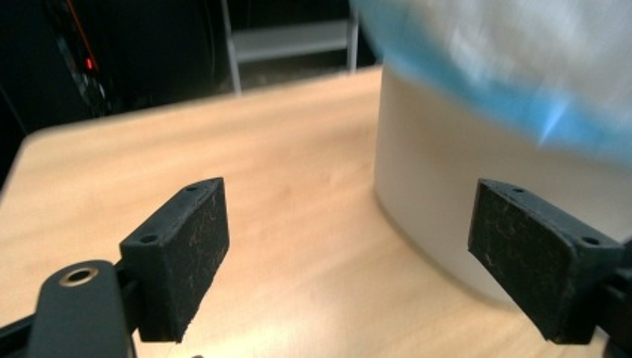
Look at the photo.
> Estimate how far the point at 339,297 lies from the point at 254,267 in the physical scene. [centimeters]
6.6
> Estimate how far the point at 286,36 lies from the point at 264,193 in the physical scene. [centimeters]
150.8
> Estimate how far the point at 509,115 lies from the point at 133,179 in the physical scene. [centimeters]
32.8
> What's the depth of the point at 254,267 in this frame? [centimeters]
24.0
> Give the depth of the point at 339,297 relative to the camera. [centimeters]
22.1
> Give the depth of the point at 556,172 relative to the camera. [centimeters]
15.4
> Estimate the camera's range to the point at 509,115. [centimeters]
11.2
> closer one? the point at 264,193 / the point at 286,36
point at 264,193
